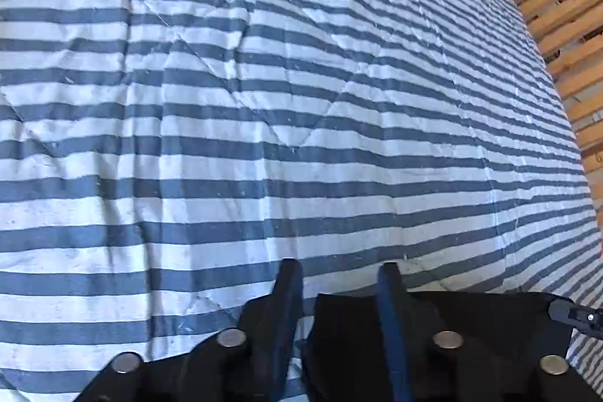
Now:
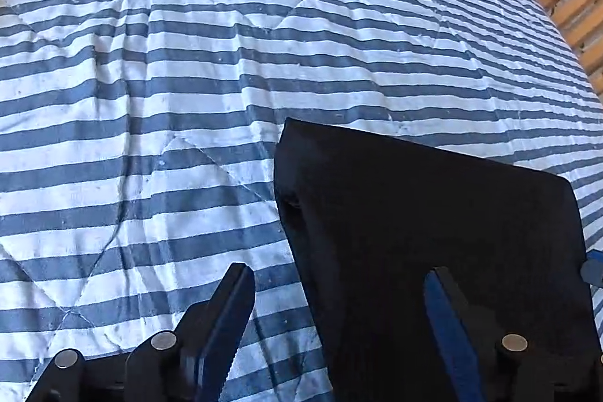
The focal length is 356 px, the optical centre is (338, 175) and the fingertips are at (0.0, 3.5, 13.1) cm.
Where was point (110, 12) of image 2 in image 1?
[113, 109]
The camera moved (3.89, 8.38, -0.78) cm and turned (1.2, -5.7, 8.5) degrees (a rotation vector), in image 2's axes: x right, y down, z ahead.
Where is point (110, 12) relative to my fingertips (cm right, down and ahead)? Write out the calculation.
In image 1: (113, 109)
Lens distortion: too large to triangulate
Depth by eye ≈ 15.8 cm
Right of the camera ≈ -13.2 cm
Down from the camera ≈ -9.3 cm
Offset = (right, down, depth) - fingertips = (-13.2, -9.3, 15.8) - (0.0, 3.5, 13.1) = (-13.2, -12.8, 2.7) cm
Would the fingertips close on that exact spot? no
